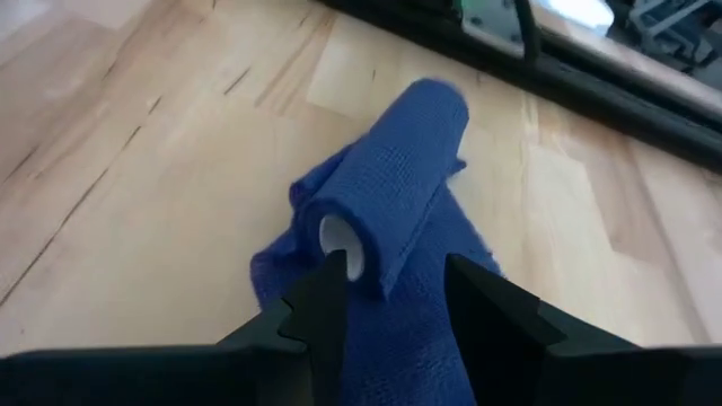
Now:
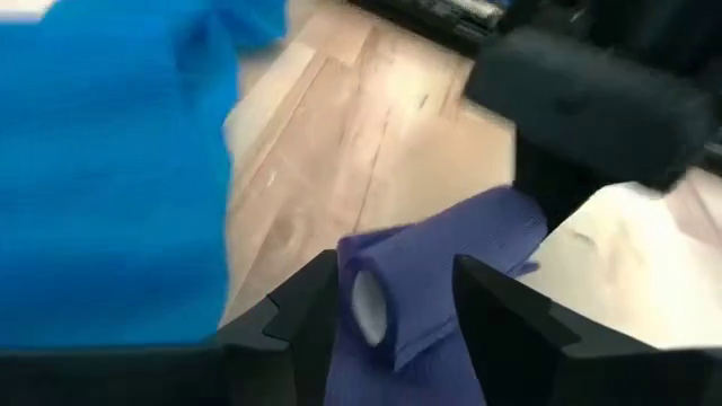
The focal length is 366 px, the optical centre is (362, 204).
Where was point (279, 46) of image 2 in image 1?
out of view
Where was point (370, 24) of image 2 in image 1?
out of view
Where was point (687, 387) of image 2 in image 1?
on the gripper
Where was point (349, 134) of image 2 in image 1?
[41, 158]
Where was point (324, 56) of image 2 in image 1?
[61, 18]
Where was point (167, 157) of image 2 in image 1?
out of view
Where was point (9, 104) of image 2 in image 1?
out of view
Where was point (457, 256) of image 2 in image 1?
on the gripper
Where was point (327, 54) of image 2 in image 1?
[69, 14]
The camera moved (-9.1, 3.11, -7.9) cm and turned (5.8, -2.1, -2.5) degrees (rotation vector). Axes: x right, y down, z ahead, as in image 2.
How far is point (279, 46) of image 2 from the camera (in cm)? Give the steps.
Match in image 1: out of view, so can't triangulate
Estimated depth ~ 23.1 cm
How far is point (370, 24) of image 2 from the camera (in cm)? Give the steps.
Match in image 1: out of view, so can't triangulate
Estimated depth ~ 29.3 cm
